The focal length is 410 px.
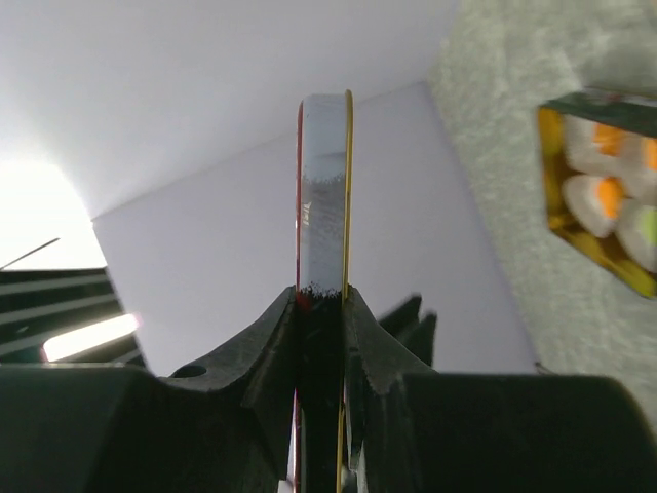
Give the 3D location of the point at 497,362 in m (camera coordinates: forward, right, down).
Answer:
(0.930, 0.374, 0.273)

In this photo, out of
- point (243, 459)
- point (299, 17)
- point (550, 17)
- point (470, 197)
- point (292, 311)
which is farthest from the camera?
point (470, 197)

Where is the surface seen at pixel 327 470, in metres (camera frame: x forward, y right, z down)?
(0.116, -0.002, 0.066)

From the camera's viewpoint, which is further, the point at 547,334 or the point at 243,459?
the point at 547,334

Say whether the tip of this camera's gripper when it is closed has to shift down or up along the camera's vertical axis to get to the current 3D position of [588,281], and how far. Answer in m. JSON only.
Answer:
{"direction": "down", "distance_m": 0.036}

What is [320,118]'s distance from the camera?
4.54 inches

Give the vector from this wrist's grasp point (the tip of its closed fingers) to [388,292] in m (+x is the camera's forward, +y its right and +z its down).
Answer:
(0.790, 0.127, 0.093)

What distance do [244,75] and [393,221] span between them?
0.478m

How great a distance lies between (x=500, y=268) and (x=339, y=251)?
2.937 ft

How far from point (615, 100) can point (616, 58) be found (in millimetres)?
41

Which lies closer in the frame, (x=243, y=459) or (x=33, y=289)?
(x=243, y=459)

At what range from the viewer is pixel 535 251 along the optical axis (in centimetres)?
71.5

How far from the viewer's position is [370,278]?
941mm

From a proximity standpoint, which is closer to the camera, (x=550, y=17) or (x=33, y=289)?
(x=550, y=17)

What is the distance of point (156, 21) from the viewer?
417mm

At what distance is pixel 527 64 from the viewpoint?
524mm

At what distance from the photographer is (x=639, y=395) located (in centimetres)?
56.6

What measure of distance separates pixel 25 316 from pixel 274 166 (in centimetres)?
197.3

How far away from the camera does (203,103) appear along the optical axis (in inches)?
24.94

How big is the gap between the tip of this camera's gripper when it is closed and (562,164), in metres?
0.435

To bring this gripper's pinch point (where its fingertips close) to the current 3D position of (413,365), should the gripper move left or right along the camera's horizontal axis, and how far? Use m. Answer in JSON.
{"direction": "right", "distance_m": 0.020}

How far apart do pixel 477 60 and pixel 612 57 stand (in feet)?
0.941

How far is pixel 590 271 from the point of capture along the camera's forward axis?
1.856ft

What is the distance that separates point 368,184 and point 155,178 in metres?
0.473

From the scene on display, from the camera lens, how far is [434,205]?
936 mm

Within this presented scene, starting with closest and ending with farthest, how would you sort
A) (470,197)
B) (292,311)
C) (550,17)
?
(292,311)
(550,17)
(470,197)

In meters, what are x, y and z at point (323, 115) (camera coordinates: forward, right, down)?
(0.115, -0.004, -0.037)
